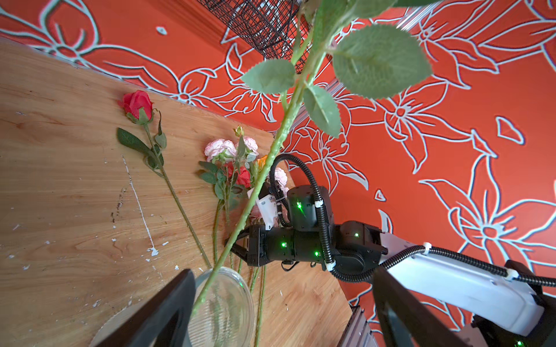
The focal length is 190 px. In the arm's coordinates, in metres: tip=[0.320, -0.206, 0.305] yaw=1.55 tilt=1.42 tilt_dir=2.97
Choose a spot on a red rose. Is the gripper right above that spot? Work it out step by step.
Red rose: at (137, 105)
Spot straight below the gripper: below the picture
Offset right in the picture ≈ -0.159 m
Offset up in the picture ≈ 0.333 m
Picture right, in the arm's axes = (cos(yaw), sin(yaw)) = (cos(1.55), sin(1.55)) = (0.021, 1.000)
Picture up, in the arm's axes = (-sin(yaw), cos(yaw)) = (-1.000, 0.021)
Move = offset right × picture right + offset up × picture up = -0.159 × (0.021, 1.000) + 0.333 × (-1.000, 0.021) = (-0.336, -0.152) m
Target = tip + move = (0.320, -0.206) + (-0.336, -0.152) = (-0.016, -0.358) m
Length of the move = √((-0.336)² + (-0.152)²) = 0.369 m
Lined up (within 0.02 m)? 0.369 ≥ 0.02, so no
